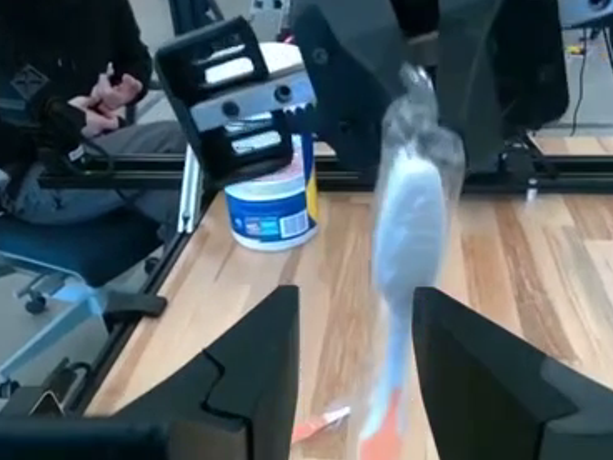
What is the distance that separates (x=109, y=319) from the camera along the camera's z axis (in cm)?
54.9

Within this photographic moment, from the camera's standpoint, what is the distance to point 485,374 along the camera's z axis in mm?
71

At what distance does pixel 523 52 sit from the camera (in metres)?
0.158

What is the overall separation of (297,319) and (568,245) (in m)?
0.579

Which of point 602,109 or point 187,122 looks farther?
point 602,109

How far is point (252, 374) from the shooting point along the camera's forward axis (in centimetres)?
7.0

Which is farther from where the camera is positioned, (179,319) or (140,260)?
(140,260)

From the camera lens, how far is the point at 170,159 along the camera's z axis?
0.811 m

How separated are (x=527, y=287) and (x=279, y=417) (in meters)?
0.513

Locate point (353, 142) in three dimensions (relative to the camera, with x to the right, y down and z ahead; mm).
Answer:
(16, -29, 179)

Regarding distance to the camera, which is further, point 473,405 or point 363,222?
point 363,222

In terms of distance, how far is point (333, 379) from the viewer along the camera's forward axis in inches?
18.05

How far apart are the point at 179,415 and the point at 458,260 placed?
21.89 inches

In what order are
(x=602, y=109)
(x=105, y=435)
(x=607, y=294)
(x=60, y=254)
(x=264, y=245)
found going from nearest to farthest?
(x=105, y=435) → (x=607, y=294) → (x=264, y=245) → (x=60, y=254) → (x=602, y=109)

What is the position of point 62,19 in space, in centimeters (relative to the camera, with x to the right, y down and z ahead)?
(-53.4, -46.1, 116.3)

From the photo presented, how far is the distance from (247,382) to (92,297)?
5.612 feet

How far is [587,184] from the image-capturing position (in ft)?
2.234

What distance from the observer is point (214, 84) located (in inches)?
7.94

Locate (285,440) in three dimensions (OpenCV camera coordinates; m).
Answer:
(-0.003, 0.033, 0.087)

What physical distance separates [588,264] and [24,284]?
2.020 metres

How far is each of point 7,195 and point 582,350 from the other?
130.4cm

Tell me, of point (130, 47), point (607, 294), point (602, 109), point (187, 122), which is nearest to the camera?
point (187, 122)

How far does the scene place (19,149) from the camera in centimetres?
116.2
